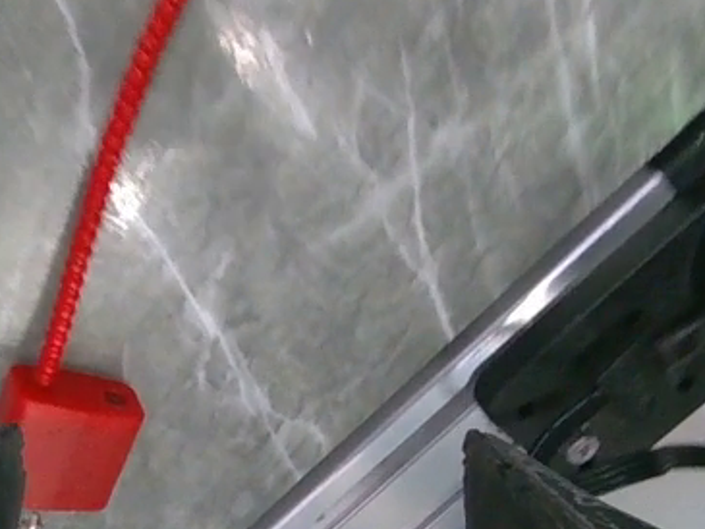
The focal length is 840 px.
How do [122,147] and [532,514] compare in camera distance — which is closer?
[532,514]

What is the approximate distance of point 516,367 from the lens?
0.25 m

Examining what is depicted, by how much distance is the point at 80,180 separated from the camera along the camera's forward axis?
0.18m

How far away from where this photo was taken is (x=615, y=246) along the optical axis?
9.65 inches

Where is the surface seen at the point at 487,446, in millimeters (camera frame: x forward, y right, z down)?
(131, 21, 29)

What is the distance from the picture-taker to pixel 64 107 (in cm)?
17.5

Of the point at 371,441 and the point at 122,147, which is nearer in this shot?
the point at 122,147

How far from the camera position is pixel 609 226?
0.24 meters

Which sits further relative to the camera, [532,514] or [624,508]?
[624,508]

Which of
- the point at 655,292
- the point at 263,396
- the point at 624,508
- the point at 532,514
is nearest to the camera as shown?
the point at 532,514

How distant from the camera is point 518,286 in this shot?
0.799ft

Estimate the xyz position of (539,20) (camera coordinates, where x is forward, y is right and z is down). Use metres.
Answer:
(0.205, 0.043, -0.057)

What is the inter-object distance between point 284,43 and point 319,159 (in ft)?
0.10

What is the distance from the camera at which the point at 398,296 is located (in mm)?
231

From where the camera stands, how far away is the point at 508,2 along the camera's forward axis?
0.20m

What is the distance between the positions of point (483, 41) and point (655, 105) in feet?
0.18

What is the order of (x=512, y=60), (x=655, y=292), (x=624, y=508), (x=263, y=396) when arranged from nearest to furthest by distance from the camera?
(x=512, y=60)
(x=263, y=396)
(x=655, y=292)
(x=624, y=508)

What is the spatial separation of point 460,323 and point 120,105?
0.12 m

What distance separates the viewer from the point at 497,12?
0.658ft

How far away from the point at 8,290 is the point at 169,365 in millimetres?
46

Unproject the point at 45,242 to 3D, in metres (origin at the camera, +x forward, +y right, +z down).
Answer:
(0.188, -0.071, -0.005)

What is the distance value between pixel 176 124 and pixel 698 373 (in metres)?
0.19

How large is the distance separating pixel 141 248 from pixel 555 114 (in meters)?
0.11
